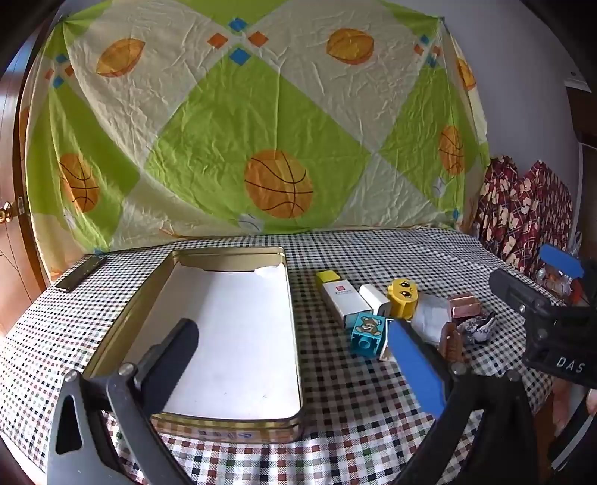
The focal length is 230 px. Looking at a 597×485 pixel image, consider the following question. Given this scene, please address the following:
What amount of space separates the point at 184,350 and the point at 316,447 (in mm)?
134

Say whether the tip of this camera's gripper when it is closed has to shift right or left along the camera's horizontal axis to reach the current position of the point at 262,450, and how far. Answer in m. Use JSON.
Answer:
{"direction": "left", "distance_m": 0.023}

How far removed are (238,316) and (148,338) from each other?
0.398ft

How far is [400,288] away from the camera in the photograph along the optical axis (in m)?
0.289

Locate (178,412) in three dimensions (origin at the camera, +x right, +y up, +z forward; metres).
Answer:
(-0.100, -0.139, 0.147)

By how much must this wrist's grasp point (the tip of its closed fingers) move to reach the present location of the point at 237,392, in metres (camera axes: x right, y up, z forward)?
(-0.049, -0.091, 0.047)

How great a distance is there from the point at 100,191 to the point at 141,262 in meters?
0.214

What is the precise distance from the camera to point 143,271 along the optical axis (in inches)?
15.38

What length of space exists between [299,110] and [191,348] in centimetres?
48.6

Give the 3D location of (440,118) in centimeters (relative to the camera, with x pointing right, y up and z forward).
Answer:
(44.2, 40.6, 47.7)

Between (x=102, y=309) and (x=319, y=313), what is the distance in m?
0.346

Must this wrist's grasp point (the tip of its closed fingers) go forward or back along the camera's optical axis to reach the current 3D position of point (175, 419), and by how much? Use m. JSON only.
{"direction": "back", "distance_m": 0.020}

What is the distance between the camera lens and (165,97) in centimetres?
34.0

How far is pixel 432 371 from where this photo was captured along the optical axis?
63 millimetres

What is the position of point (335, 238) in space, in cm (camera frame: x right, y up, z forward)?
(10.6, 3.8, 53.9)

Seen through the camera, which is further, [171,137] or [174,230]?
[174,230]

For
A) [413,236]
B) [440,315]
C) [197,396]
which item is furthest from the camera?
[413,236]

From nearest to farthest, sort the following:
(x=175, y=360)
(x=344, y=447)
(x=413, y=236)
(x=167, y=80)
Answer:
1. (x=175, y=360)
2. (x=344, y=447)
3. (x=167, y=80)
4. (x=413, y=236)

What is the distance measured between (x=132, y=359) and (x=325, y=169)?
1.640 ft

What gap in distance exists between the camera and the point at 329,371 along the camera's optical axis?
0.678 ft

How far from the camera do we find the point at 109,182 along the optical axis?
38.7 centimetres

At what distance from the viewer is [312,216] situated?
1.745 feet

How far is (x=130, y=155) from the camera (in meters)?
0.381

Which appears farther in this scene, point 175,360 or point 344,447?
point 344,447

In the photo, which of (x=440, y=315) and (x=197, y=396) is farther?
(x=440, y=315)

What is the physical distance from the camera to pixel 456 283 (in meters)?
0.344

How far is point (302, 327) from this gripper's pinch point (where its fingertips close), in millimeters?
150
